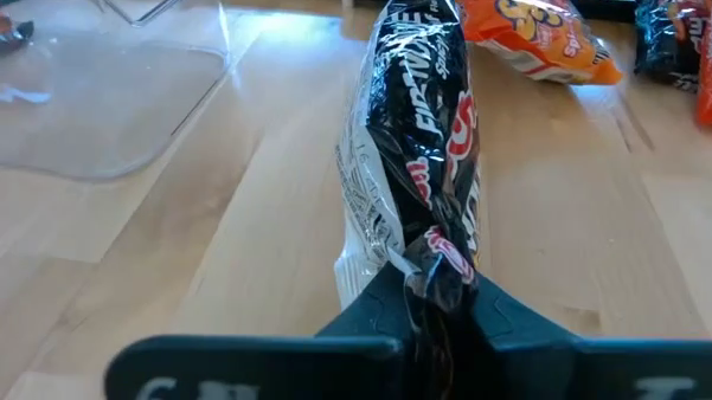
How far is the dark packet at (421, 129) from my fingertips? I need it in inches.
About 1.4 inches.

